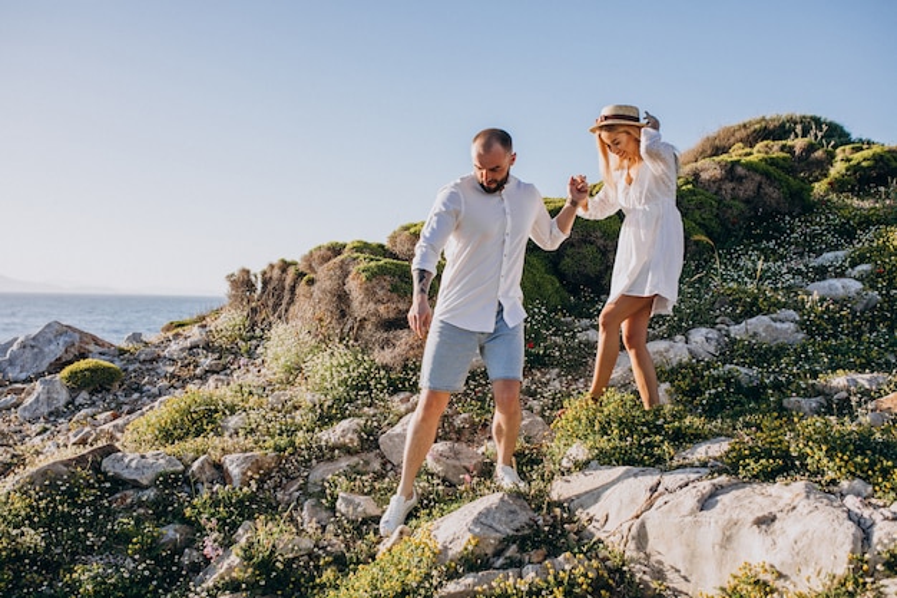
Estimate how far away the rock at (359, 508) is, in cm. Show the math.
Edges: (335, 504), (382, 511)
Physical size: about 38.6 cm
Apparent size = sqrt((382 - 335)^2 + (511 - 504)^2) = 48 px
Focal length: about 670 px
Distance = focal length * physical size / apparent size = 670 * 38.6 / 48 = 538.8 cm
